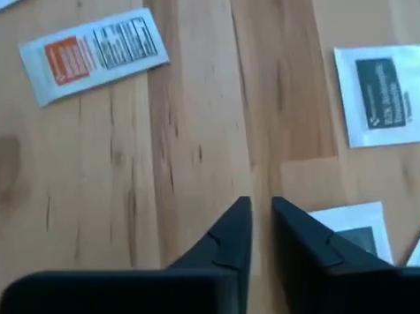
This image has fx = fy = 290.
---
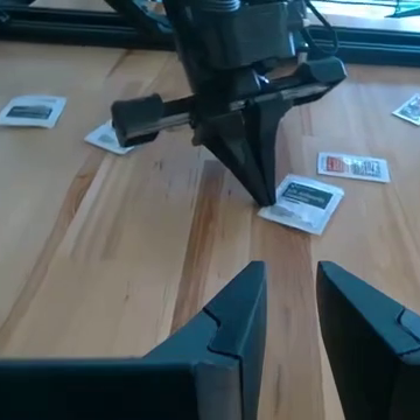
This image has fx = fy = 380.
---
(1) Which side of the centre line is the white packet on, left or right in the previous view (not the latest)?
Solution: Left
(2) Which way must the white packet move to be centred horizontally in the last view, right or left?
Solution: Left
